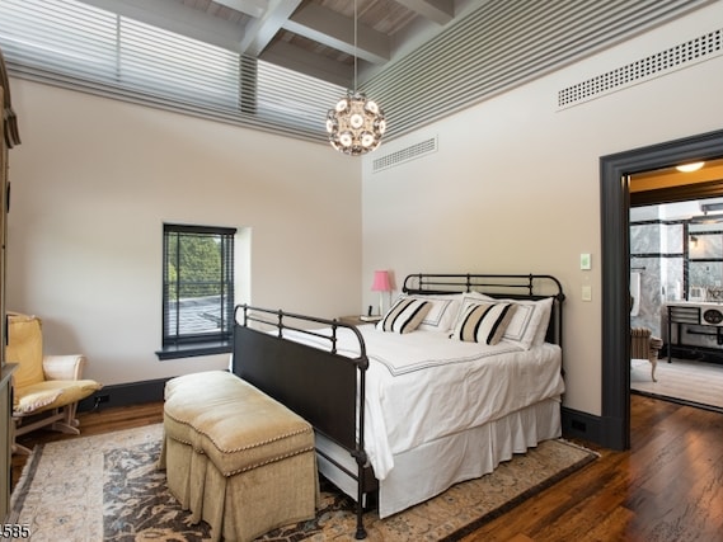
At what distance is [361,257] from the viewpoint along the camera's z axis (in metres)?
5.45

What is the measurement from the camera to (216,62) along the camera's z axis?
429cm

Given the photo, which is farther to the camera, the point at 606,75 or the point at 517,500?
the point at 606,75

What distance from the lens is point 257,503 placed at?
6.22 ft

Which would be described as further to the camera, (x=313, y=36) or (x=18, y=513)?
(x=313, y=36)

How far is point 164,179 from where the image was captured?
4.01m

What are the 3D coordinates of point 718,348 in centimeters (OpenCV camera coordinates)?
(498, 108, 537)

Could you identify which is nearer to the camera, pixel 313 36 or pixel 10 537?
pixel 10 537

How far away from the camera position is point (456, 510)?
2127mm

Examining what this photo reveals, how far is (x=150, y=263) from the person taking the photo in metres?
3.94

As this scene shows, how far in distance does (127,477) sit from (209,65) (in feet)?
12.9

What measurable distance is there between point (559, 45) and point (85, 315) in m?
4.75

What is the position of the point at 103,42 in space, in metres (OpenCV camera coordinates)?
(-2.42, -2.15, 3.70)

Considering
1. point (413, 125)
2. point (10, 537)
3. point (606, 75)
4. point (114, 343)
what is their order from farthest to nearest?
point (413, 125), point (114, 343), point (606, 75), point (10, 537)

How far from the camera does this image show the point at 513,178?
3.56 m

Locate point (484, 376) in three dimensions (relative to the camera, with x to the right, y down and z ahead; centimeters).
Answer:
(79, 67, 248)

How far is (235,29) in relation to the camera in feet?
14.3

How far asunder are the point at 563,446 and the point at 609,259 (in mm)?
1441

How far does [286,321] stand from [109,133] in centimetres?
265

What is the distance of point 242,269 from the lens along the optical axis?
4.65 metres

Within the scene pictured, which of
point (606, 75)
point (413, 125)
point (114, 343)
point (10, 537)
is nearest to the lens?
point (10, 537)

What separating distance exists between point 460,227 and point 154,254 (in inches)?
123

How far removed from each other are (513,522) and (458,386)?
73cm
